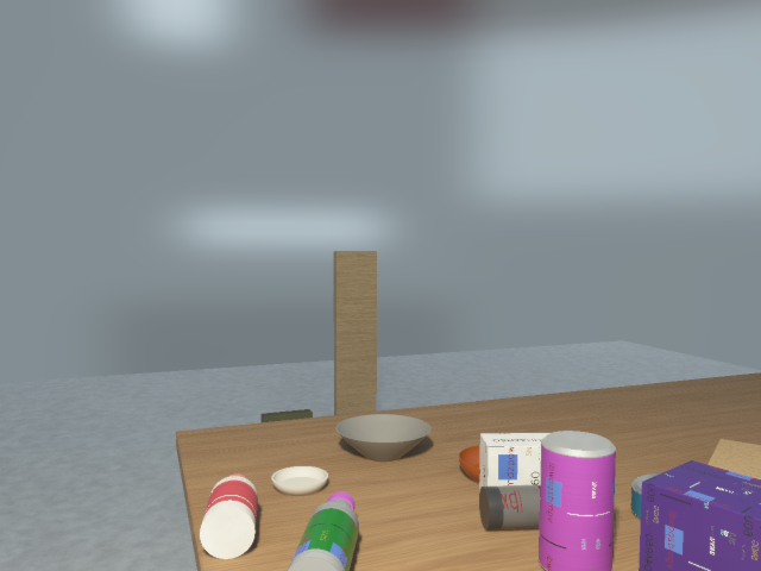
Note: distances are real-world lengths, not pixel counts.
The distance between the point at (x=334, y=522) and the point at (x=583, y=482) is 226 millimetres.
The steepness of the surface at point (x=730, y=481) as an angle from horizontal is 0°.
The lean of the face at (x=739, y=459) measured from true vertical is 90°.
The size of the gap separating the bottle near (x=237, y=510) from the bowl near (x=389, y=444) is 166 millimetres.
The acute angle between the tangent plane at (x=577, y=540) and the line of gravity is 0°.
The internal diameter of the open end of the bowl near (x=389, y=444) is 132 millimetres.
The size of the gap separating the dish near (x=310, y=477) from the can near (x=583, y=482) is 270 millimetres.
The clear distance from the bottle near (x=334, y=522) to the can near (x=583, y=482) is 172 millimetres.
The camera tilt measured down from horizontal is 4°.
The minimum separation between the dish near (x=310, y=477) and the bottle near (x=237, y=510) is 43 millimetres.
